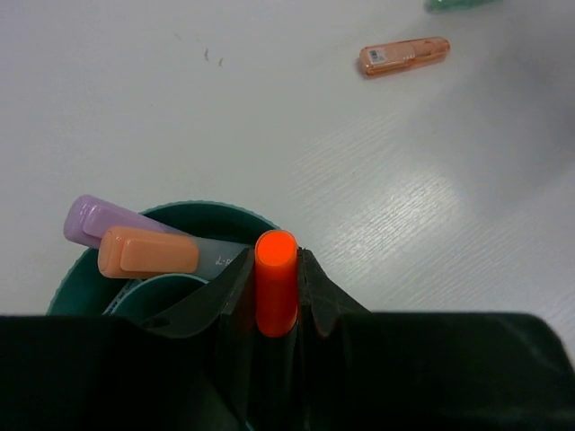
- How far does the camera sit from the surface at (341, 93), in millimeters?
- around 322mm
- Camera distance of the surface at (58, 62), in millimeters?
- around 335mm
- Estimate the extra distance from the camera to the surface at (43, 74) compared with the surface at (205, 267). Measure in millimeters.
- around 144mm
